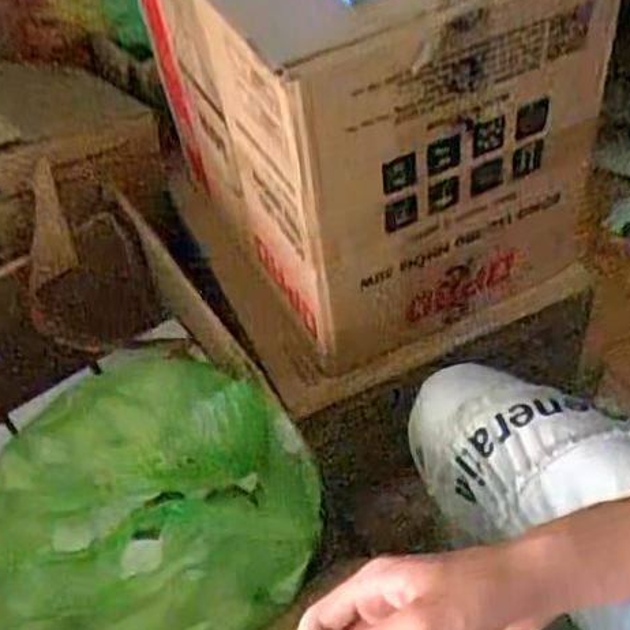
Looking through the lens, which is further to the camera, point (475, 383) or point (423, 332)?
point (423, 332)

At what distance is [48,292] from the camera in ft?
3.52

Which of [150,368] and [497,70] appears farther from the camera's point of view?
[150,368]

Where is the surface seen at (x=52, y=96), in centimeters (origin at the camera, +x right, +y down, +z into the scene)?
(-31.2, -25.6, 107.5)

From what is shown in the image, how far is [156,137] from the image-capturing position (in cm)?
113.4

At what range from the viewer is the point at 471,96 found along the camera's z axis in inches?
29.48

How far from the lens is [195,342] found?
109.5 centimetres

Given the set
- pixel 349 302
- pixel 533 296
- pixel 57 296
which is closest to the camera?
pixel 349 302

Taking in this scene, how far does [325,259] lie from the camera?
0.80 meters

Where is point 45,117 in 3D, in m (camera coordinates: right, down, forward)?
(-0.322, -0.232, 1.077)

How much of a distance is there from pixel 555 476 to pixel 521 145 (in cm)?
31.8

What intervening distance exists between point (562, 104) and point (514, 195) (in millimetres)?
96

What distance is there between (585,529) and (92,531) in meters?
0.56

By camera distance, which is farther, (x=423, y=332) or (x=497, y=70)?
(x=423, y=332)

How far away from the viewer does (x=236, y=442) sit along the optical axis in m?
0.80

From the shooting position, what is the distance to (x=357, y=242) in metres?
0.80

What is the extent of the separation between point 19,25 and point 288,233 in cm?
67.2

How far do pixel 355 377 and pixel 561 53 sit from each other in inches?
14.68

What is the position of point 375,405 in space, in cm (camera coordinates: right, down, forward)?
(6.9, 10.3, 93.9)

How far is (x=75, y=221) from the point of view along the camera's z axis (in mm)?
1054

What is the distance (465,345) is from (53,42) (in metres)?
0.74

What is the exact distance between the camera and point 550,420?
0.72 meters

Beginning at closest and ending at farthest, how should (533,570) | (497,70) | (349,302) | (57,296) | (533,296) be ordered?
(533,570), (497,70), (349,302), (533,296), (57,296)
